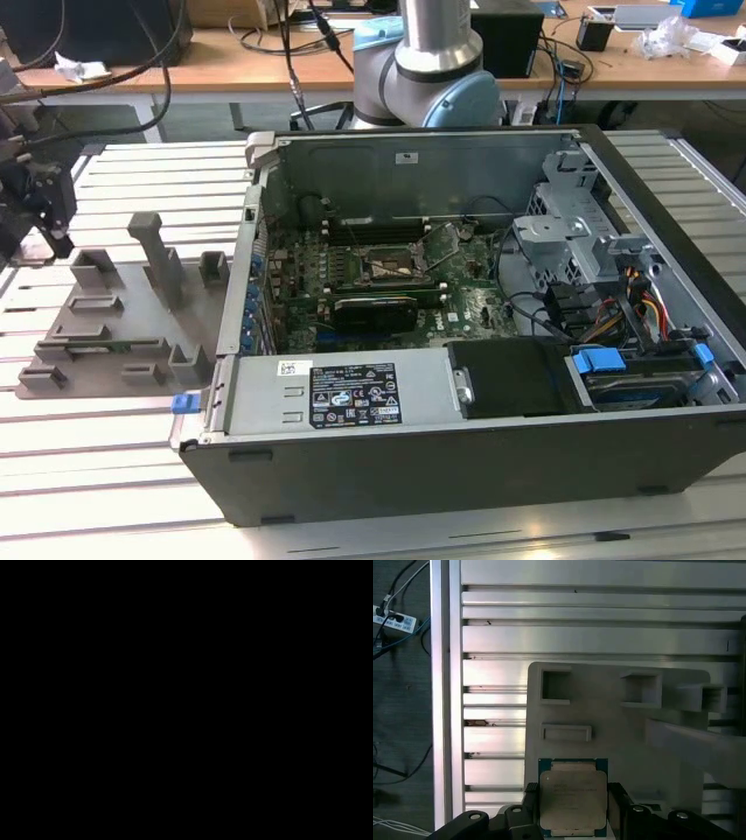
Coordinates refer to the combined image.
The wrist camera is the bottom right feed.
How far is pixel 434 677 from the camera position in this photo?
10.69 inches

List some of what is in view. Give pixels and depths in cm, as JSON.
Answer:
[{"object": "cpu", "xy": [573, 796], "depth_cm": 14.6}]

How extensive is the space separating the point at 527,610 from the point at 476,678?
10.0cm

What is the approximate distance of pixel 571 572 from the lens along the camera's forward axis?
0.893 ft

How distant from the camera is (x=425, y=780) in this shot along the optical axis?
1.11 m

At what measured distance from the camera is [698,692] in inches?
9.27

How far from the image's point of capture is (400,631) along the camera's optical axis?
1058 millimetres

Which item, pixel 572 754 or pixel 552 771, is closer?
pixel 552 771

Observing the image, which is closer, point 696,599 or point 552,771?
point 552,771

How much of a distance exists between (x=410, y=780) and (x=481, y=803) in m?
1.06

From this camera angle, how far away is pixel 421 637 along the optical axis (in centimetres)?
106.9

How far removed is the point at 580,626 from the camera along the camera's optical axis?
276 mm

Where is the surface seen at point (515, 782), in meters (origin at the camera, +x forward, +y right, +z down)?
(0.279, -0.052, 0.096)

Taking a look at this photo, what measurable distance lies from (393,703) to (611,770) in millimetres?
1172

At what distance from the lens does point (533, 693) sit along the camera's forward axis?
0.884 ft

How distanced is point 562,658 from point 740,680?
0.709ft

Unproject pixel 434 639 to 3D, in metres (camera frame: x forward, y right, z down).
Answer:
(0.270, -0.146, -0.076)

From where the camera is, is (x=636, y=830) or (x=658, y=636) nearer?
(x=636, y=830)
